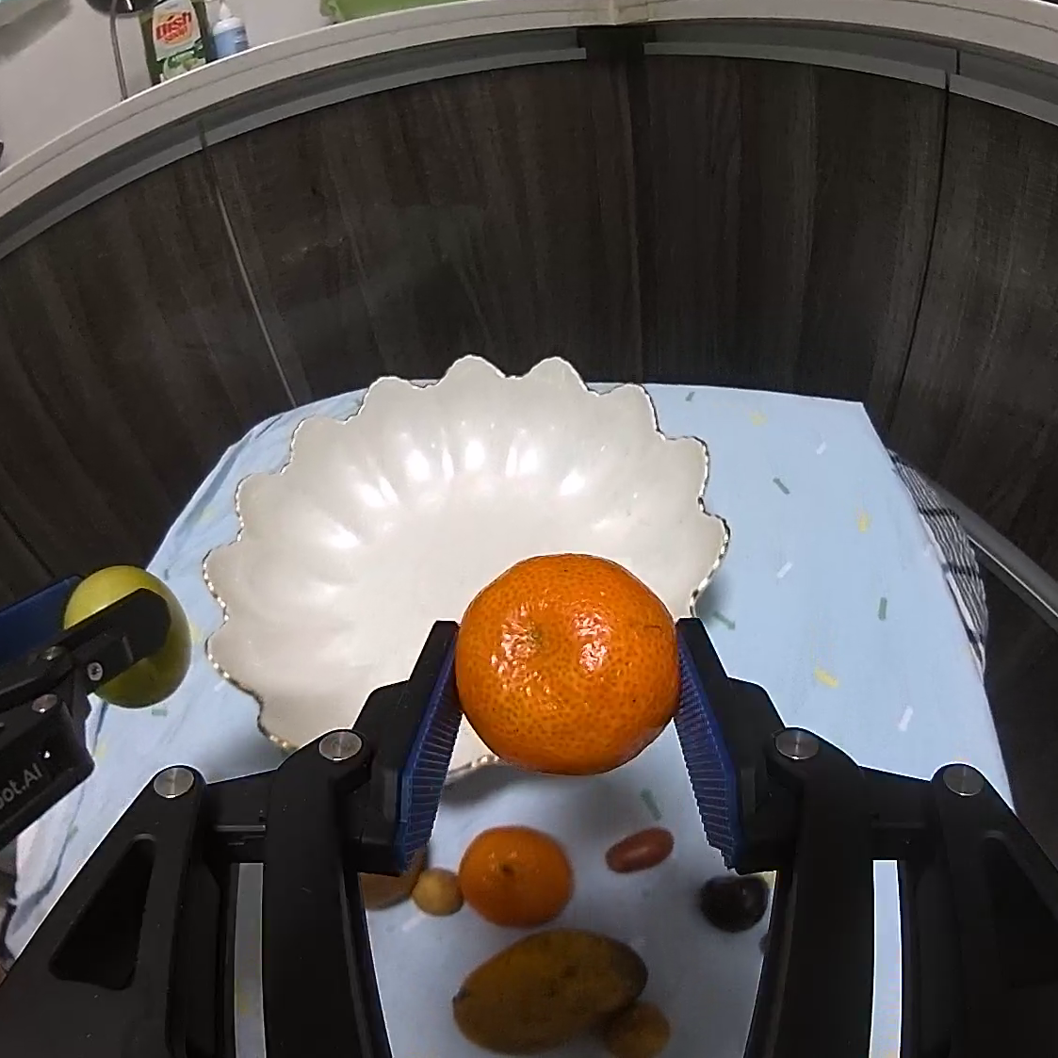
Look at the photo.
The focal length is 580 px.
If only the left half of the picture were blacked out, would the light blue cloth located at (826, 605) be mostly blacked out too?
no

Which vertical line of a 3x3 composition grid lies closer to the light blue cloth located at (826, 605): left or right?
right

